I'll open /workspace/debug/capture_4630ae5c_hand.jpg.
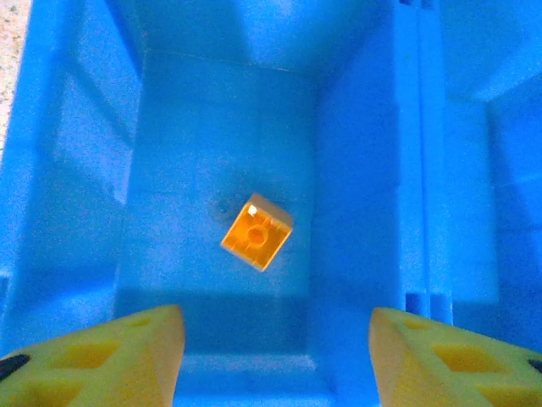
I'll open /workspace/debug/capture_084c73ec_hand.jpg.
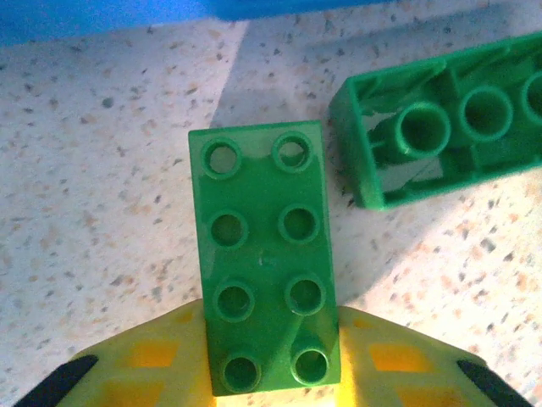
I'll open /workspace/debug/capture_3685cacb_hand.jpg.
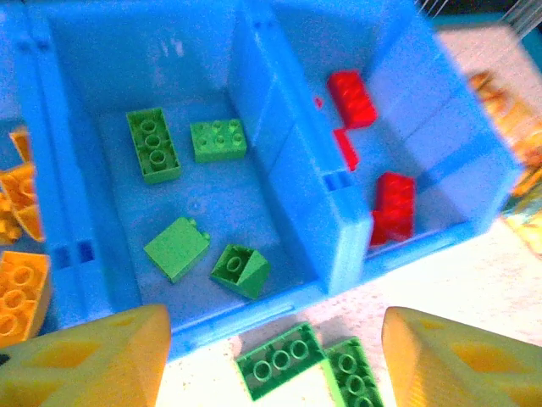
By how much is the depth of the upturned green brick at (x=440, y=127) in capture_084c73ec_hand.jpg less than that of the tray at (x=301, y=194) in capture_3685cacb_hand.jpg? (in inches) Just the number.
6.4
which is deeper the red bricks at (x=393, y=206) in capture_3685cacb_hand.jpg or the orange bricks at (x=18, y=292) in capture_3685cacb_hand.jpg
red bricks
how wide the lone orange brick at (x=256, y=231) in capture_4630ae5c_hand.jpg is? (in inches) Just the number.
1.3
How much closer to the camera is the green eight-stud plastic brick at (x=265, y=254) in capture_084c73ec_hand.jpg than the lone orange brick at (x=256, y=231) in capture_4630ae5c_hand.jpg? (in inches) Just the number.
5.1
